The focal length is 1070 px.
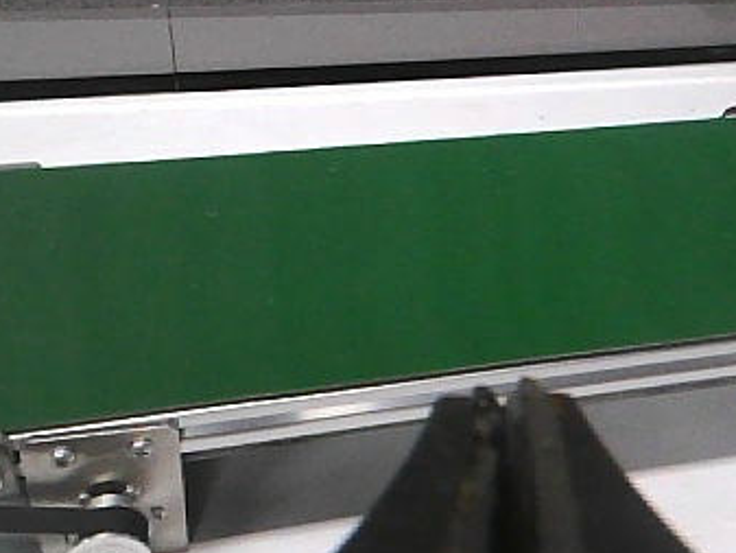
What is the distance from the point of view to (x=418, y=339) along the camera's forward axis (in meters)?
0.40

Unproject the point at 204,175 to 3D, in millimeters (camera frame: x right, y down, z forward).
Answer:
(-71, -44, 480)

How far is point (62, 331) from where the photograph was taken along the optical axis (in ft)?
1.33

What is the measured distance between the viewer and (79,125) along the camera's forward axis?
63.7cm

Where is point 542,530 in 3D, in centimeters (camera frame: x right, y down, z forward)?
(1.4, 2.1, 8.9)

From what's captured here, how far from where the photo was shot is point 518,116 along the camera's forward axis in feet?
2.13

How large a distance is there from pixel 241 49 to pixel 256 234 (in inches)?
9.69

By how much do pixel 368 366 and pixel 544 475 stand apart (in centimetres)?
29.6

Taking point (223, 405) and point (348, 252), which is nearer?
point (223, 405)

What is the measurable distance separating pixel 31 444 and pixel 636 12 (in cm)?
47.8

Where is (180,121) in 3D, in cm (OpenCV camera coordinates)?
(-10.9, -9.1, 64.1)

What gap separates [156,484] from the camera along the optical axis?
15.35 inches

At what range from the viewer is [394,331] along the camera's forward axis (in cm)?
40.6

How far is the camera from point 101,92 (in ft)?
2.19

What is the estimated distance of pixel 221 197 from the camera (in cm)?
46.8

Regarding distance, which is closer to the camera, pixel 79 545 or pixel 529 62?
pixel 79 545

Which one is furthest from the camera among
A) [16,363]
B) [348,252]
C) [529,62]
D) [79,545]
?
[529,62]

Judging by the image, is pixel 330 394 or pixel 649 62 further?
pixel 649 62

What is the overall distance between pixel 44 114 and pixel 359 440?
1.007ft

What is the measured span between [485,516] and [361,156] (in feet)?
1.33

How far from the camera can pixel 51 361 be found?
39.5cm

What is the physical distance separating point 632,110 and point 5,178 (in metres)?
0.37

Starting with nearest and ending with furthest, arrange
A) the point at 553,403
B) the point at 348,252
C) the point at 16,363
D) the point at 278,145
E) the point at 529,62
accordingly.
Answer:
the point at 553,403, the point at 16,363, the point at 348,252, the point at 278,145, the point at 529,62
